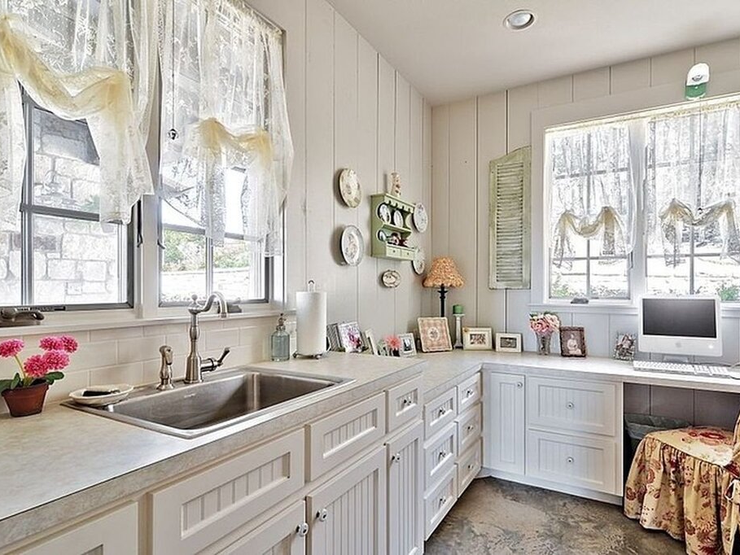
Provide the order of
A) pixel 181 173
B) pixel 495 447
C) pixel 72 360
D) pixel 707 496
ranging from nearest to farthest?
pixel 72 360
pixel 181 173
pixel 707 496
pixel 495 447

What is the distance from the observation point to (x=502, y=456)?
270 cm

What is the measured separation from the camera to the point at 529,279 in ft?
10.3

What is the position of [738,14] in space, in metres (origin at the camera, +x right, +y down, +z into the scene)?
(2.03, -1.45, 2.28)

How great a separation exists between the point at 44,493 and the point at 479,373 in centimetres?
237

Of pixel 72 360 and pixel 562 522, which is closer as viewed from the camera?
pixel 72 360

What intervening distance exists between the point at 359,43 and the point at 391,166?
77 centimetres

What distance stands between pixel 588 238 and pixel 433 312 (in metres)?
1.29

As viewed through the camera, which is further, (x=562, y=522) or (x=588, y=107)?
(x=588, y=107)

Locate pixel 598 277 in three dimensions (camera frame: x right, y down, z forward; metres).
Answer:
(1.61, 0.00, 2.95)

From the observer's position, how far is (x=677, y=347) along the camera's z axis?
252 cm

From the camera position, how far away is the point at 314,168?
2.23 metres

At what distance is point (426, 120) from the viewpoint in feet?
11.4

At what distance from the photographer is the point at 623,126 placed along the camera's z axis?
2.87 metres

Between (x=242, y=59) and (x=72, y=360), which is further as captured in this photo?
(x=242, y=59)

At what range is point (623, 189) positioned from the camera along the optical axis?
2.83 metres

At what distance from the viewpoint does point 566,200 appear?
120 inches

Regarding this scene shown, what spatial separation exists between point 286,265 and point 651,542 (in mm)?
2282

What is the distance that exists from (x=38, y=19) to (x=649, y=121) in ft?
10.5

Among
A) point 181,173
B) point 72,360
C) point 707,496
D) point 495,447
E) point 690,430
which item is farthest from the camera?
point 495,447

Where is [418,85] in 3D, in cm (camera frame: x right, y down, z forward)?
(37, -145, 323)

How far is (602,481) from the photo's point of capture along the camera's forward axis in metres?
2.42

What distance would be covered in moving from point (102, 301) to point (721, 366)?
3186 mm
